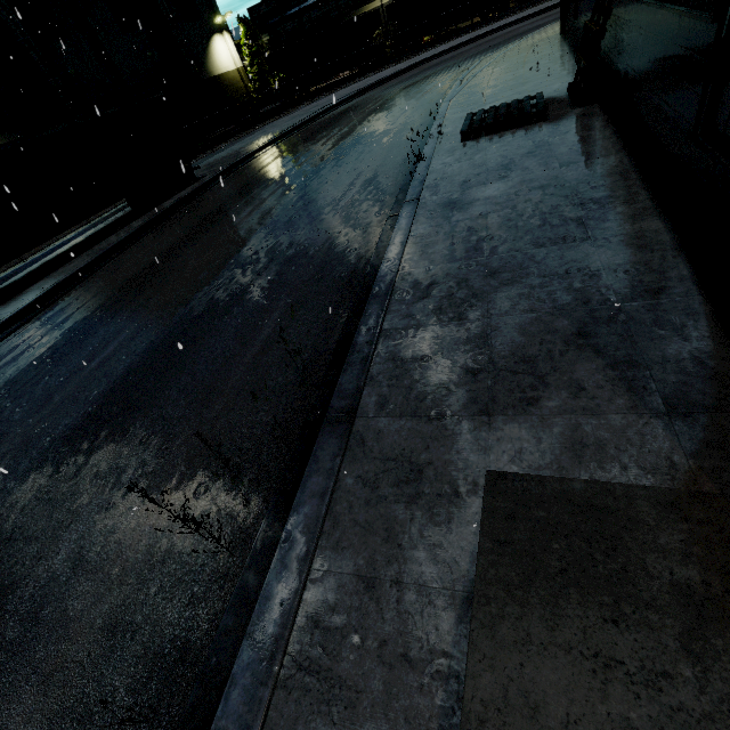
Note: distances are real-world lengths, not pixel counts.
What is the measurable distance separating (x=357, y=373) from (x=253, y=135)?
2944 cm

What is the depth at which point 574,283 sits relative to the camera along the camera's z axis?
4059 millimetres

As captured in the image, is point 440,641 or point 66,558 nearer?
point 440,641

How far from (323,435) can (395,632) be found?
1720 mm

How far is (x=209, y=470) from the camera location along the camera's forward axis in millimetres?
4062

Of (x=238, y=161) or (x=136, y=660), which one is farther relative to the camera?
(x=238, y=161)

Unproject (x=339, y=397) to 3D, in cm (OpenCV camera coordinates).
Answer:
(-27, 34, 385)

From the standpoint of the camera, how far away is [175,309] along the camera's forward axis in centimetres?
778

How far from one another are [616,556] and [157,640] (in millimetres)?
3368

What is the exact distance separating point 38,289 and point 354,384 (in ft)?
44.5

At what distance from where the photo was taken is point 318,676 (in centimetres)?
218

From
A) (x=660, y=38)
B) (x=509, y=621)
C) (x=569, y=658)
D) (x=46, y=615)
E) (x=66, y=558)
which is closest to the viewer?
(x=569, y=658)

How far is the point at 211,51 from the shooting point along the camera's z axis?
149ft

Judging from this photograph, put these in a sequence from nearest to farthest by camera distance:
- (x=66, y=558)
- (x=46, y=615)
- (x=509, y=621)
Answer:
(x=509, y=621), (x=46, y=615), (x=66, y=558)

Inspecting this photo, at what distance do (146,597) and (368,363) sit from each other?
297 cm

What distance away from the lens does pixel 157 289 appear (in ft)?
29.8

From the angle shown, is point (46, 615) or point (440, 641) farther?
point (46, 615)

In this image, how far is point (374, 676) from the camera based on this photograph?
2.10 metres

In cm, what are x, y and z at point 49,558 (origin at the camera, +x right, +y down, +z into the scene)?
(-332, 204, 385)

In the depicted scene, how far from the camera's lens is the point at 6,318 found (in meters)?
10.4

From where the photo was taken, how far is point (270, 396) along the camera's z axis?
4676 millimetres

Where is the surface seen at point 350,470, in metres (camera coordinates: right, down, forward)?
(-0.12, 0.92, 3.17)

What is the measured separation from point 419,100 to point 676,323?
18.6 m
